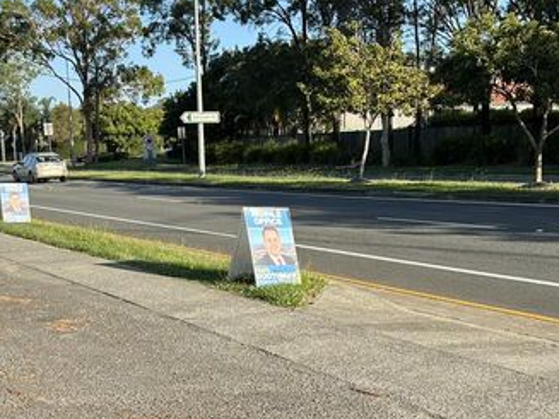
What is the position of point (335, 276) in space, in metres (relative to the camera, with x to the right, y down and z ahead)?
(0.71, 0.85, 11.77)

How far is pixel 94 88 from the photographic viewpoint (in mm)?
63223

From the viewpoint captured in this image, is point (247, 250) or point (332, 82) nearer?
point (247, 250)

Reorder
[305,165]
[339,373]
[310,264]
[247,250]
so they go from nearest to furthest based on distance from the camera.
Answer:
[339,373]
[247,250]
[310,264]
[305,165]

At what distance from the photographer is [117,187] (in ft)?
123

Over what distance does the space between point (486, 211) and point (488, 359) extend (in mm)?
14173

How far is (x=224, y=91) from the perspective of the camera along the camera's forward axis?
59.5 metres

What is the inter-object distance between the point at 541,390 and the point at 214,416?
6.74 ft

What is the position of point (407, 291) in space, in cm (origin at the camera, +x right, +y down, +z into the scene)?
(145, 94, 1063)

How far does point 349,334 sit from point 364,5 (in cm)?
4443

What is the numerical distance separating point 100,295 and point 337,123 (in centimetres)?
4767

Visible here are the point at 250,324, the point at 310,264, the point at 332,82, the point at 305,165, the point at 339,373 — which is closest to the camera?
the point at 339,373

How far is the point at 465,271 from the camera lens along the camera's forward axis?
12.1 metres

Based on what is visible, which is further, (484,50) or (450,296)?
(484,50)

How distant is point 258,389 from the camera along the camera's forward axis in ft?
19.2

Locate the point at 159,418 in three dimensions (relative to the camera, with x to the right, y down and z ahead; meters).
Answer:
(-0.69, 1.20, 5.20)

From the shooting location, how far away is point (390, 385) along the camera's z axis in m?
5.91

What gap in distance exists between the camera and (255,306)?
870cm

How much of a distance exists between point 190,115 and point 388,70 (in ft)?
28.2

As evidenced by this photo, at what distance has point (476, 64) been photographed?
26811mm

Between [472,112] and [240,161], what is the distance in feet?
52.0

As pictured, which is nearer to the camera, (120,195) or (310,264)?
(310,264)

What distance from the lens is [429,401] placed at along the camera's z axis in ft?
18.3
